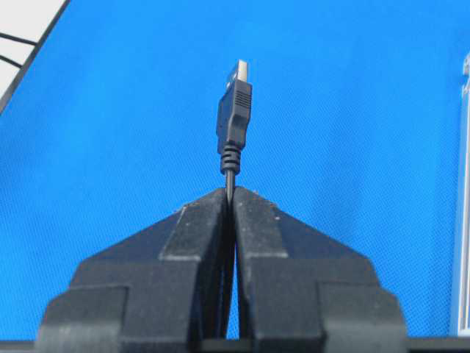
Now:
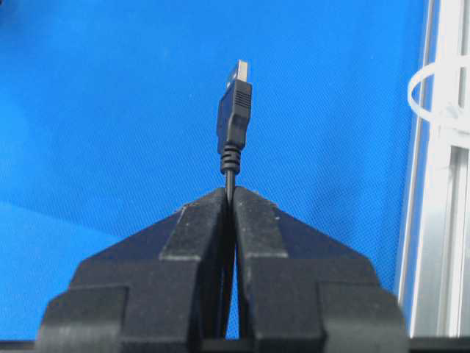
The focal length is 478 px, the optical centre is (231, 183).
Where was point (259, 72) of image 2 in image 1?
hidden
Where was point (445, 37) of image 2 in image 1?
out of view
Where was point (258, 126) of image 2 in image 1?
hidden
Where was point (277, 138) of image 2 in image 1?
hidden
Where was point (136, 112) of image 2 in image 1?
hidden
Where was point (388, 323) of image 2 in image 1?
on the gripper
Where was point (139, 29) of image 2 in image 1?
[134, 185]
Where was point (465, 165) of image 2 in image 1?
out of view
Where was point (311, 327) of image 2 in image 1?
on the gripper
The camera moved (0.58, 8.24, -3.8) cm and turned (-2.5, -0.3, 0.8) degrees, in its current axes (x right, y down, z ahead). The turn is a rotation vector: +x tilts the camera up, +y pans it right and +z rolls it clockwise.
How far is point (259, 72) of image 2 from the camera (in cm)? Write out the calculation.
Match in image 1: hidden, so can't triangulate
Depth ≈ 26.9 cm
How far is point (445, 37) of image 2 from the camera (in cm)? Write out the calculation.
Match in image 1: out of view, so can't triangulate
Depth ≈ 24.3 cm
